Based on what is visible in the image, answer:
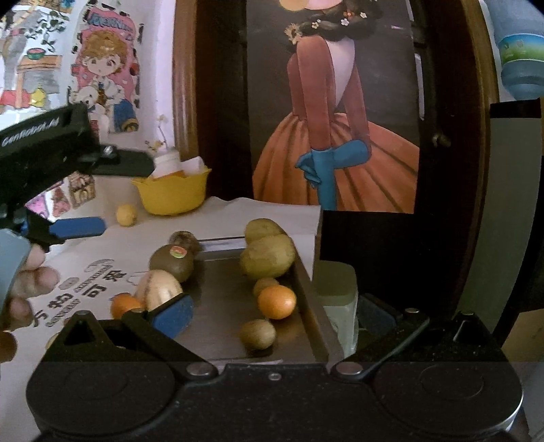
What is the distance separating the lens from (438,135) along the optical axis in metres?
0.705

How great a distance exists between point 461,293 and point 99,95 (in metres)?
1.174

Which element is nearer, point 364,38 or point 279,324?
point 279,324

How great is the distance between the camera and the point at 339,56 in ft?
2.268

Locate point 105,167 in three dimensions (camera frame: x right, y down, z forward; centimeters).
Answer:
(-9.7, -3.9, 11.8)

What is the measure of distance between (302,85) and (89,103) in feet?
2.165

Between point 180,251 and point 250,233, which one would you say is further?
point 250,233

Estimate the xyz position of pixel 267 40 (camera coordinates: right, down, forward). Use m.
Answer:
(-0.029, -0.692, 0.712)

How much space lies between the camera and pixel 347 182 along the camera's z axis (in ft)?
2.790

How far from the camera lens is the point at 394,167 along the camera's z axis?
2.610 feet

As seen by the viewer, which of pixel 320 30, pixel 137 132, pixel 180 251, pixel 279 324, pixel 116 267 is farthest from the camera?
pixel 320 30

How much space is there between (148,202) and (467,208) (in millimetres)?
908

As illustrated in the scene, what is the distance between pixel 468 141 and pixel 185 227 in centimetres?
83.4

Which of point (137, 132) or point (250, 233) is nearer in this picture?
point (250, 233)

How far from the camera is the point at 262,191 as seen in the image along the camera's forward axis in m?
0.929

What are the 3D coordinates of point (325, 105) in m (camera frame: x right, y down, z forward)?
(0.172, -0.436, 0.768)

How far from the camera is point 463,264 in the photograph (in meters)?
0.639

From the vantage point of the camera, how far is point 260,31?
70.1cm

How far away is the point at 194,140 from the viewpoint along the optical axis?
2.241 ft

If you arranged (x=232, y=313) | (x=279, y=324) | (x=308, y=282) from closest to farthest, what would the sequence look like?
(x=279, y=324) → (x=232, y=313) → (x=308, y=282)

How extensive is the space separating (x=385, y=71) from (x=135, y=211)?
88.0 centimetres

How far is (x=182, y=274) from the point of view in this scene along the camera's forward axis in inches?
11.51

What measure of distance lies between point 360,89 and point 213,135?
1.703ft
